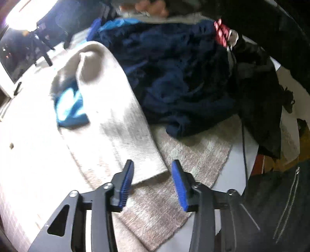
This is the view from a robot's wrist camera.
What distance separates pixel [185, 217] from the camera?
12.4 cm
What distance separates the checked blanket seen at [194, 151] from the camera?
16.5 cm
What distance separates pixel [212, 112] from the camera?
16.6 cm
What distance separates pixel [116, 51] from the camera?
22.4 cm
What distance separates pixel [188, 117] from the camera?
17.0 cm
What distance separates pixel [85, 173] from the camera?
13.9 cm
